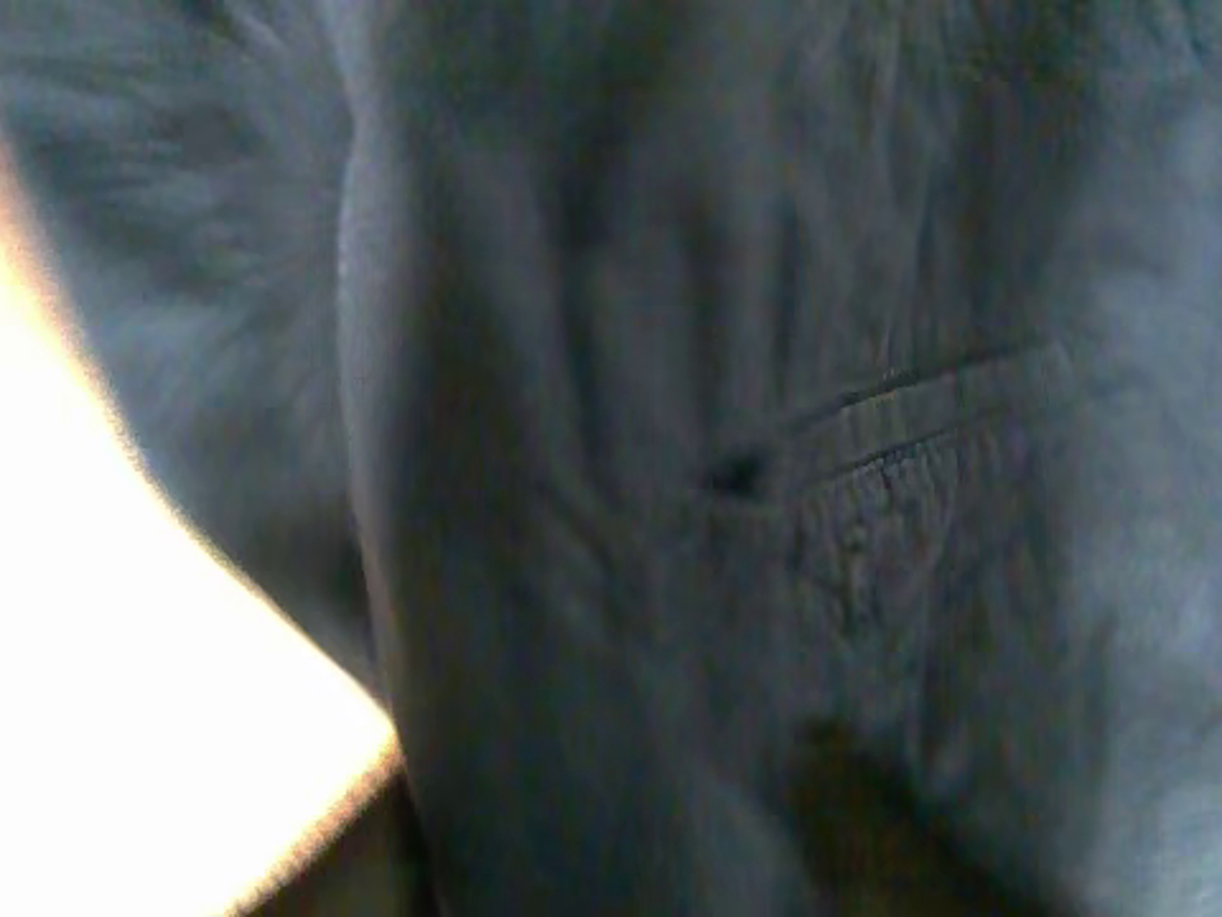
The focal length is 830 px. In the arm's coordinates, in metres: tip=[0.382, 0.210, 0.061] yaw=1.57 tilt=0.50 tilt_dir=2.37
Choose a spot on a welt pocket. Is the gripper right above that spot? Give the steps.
Welt pocket: pixel (912, 447)
Going straight down, the gripper lands at: (541, 646)
Offset right in the picture ≈ 0.075 m
Offset up in the picture ≈ 0.031 m
Picture right, in the arm's axes = (cos(yaw), sin(yaw)) = (cos(1.57), sin(1.57)) = (0.001, 1.000)
Picture up, in the arm's axes = (-sin(yaw), cos(yaw)) = (-1.000, 0.001)
Move = offset right × picture right + offset up × picture up = 0.075 × (0.001, 1.000) + 0.031 × (-1.000, 0.001) = (-0.031, 0.075) m
Target = tip + move = (0.382, 0.210) + (-0.031, 0.075) = (0.351, 0.285) m
Distance to move = √((-0.031)² + 0.075²) = 0.081 m
Lined up (within 0.02 m)? 0.081 ≥ 0.02, so no
